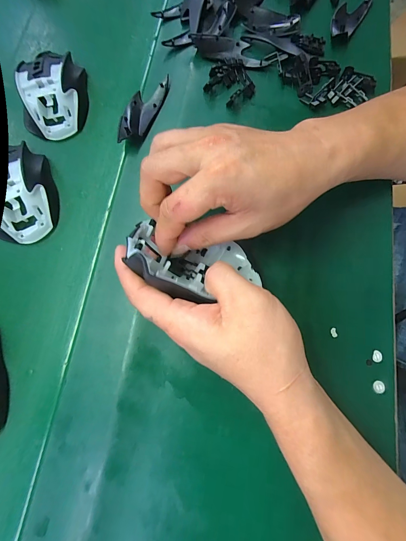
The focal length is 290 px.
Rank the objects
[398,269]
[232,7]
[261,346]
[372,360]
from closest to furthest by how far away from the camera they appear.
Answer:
[261,346] → [372,360] → [232,7] → [398,269]

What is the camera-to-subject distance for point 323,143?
20.5cm

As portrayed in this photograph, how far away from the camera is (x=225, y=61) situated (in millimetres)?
314

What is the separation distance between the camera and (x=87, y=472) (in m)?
0.26

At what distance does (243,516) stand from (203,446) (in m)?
0.06

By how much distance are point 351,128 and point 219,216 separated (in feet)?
0.43

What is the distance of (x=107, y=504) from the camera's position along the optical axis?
258 millimetres

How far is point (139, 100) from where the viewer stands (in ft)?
1.03

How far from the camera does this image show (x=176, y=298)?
21.5 cm

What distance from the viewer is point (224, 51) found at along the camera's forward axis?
32.0 cm

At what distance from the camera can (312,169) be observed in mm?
200

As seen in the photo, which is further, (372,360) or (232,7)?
(232,7)

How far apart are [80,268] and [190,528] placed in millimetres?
244

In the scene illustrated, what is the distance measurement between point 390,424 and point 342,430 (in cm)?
9.7

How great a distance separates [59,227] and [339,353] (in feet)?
1.01

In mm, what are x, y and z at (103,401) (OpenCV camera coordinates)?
(-87, 113, 270)

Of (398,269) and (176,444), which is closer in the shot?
(176,444)

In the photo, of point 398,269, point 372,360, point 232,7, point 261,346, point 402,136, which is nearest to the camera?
point 261,346

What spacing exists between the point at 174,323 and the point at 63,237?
0.586 ft

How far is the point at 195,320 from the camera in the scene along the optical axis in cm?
19.8

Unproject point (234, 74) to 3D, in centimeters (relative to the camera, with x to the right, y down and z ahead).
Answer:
(3.7, -23.3, 31.3)

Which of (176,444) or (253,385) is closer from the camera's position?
(253,385)

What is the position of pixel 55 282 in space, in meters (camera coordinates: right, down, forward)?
(-0.149, 0.010, 0.296)
